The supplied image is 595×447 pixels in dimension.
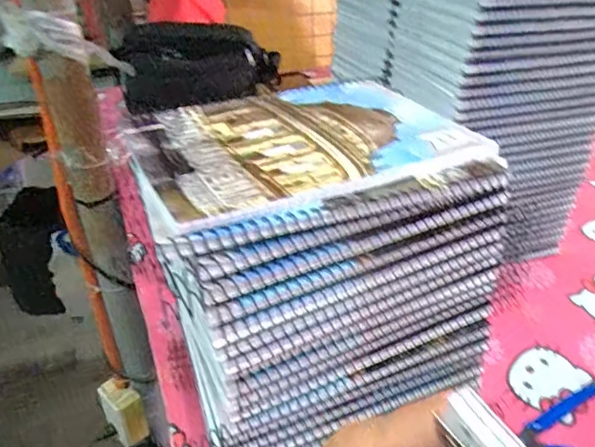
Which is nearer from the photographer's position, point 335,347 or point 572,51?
point 335,347

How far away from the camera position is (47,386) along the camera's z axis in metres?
1.574

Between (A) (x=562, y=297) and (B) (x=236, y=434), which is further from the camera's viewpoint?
(A) (x=562, y=297)

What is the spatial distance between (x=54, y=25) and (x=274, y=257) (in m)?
0.546

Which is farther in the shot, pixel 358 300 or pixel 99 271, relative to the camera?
pixel 99 271

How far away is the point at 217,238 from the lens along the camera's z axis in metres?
0.242

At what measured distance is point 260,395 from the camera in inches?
11.75

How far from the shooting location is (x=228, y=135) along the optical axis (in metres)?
0.329

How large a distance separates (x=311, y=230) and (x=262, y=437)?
14.5 centimetres

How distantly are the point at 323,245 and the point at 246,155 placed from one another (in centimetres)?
7.4

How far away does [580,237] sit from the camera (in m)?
0.673

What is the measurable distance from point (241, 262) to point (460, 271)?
15.1 centimetres

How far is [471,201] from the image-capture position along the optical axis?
30.4 cm

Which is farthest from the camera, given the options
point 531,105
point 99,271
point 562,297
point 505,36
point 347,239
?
point 99,271

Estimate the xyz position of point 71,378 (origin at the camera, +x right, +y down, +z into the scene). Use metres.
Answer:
(-0.670, 0.462, 1.564)

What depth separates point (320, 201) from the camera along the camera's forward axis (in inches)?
10.27

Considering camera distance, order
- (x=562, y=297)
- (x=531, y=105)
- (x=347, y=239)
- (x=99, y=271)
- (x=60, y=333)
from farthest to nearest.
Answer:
(x=60, y=333) → (x=99, y=271) → (x=562, y=297) → (x=531, y=105) → (x=347, y=239)

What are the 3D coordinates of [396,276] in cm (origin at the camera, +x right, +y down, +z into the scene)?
(5.8, 3.1, 29.6)

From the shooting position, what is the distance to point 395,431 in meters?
0.163

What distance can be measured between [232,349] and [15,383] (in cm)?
160.4

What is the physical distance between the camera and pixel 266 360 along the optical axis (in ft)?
0.927

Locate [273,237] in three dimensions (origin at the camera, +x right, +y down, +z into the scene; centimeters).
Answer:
(-1.2, 0.7, 25.1)

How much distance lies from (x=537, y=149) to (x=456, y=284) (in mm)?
293
